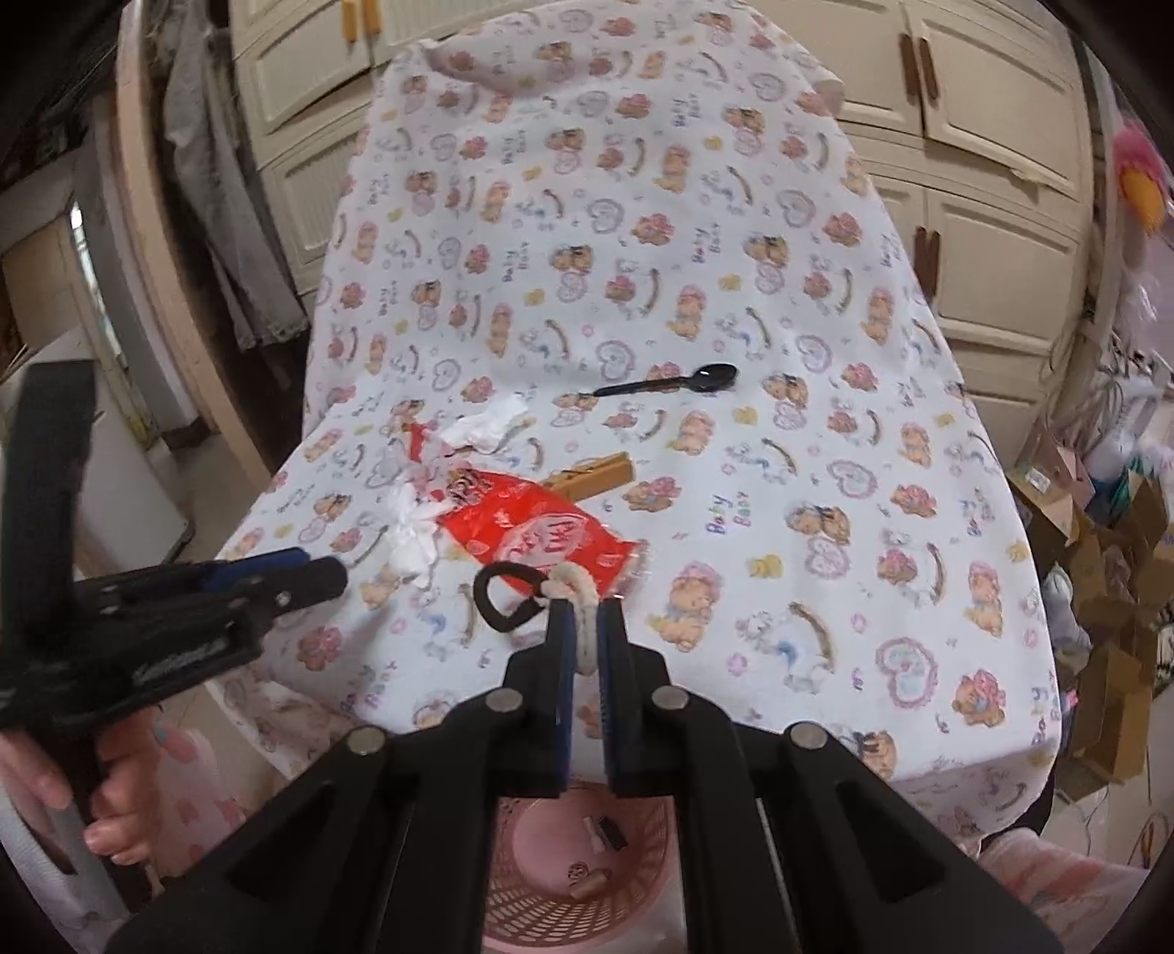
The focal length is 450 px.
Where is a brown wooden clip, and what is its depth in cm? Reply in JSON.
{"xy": [594, 473], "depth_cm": 26.4}
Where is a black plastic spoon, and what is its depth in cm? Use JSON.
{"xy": [672, 382], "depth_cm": 33.8}
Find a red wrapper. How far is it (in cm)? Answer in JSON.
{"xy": [543, 543], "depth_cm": 22.5}
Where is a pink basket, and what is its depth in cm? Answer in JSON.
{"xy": [579, 865], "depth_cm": 40.4}
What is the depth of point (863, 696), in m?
0.147
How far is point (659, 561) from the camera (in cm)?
22.2
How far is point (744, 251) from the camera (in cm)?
31.4
